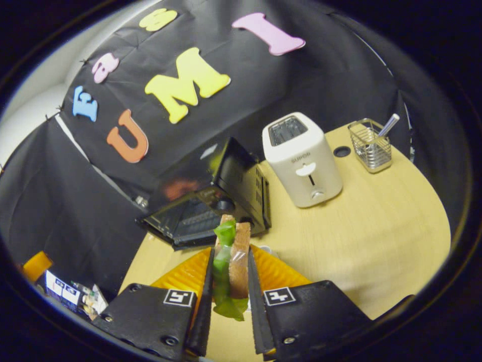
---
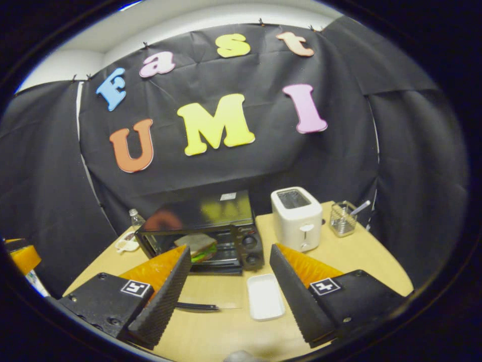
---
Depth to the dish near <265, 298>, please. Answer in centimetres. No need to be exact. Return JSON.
{"answer_cm": 29}
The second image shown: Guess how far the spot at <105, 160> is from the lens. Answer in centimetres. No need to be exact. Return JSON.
{"answer_cm": 68}
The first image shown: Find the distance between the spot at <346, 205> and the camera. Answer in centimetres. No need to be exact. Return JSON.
{"answer_cm": 29}
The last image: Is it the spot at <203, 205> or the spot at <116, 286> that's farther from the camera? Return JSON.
{"answer": "spot at <203, 205>"}
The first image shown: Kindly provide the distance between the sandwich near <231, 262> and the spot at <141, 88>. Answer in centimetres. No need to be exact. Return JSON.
{"answer_cm": 88}
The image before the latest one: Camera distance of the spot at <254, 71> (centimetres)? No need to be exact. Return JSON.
{"answer_cm": 46}
